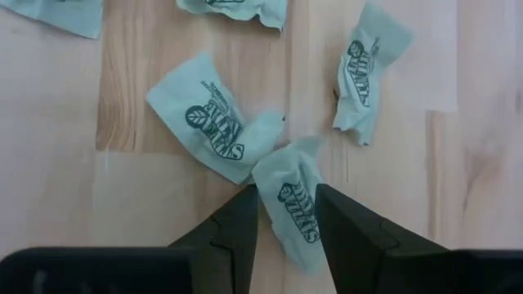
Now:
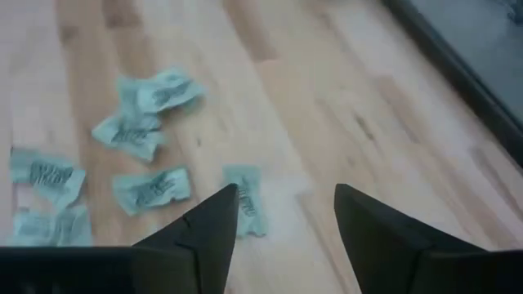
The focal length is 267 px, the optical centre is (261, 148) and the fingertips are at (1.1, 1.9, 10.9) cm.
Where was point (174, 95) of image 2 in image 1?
out of view
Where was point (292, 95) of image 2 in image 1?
out of view
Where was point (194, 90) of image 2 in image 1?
out of view
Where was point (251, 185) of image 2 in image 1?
[377, 62]
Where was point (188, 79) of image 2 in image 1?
out of view
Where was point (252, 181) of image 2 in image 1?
[382, 57]
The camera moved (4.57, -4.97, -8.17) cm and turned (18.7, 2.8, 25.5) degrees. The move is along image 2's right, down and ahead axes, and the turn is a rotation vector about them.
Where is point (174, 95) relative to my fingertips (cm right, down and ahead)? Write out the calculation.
Match in image 1: out of view, so can't triangulate
Estimated depth ≈ 24.5 cm
Right of the camera = (x - centre x) × depth / focal length = (174 - 261) × 24.5 / 267 = -8.0 cm
Down from the camera = (y - centre y) × depth / focal length = (95 - 148) × 24.5 / 267 = -4.9 cm
Offset = (right, down, depth) - fingertips = (-8.0, -4.9, 24.5) - (1.1, 1.9, 10.9) = (-9.1, -6.8, 13.6) cm
If I closed now, would that point be between the fingertips? no
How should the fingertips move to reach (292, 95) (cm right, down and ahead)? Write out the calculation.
Match in image 1: out of view, so can't triangulate
Estimated depth ≈ 27.9 cm
Right of the camera = (x - centre x) × depth / focal length = (292 - 261) × 27.9 / 267 = 3.2 cm
Down from the camera = (y - centre y) × depth / focal length = (95 - 148) × 27.9 / 267 = -5.5 cm
Offset = (right, down, depth) - fingertips = (3.2, -5.5, 27.9) - (1.1, 1.9, 10.9) = (2.1, -7.4, 17.0) cm
If I closed now, would that point be between the fingertips? no
